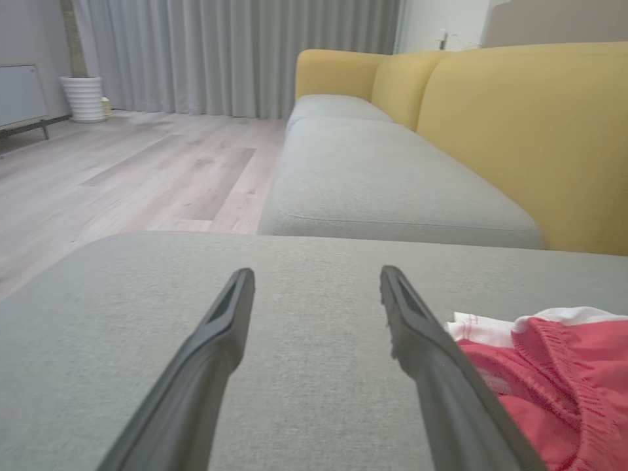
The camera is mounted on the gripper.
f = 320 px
1. What distance is the garment near (x=582, y=379) from the camera at? No need to be exact. Reply in plain English.
Depth: 18 cm.
2. Please give distance of pixel (x=606, y=54) from the garment near (x=582, y=379). No need to be exact. Reply in plain English.
72 cm or so.
3. So how far away from us is pixel (x=188, y=214) in this picture? No need to be exact. Reply in plain English.
Somewhere near 132 cm.
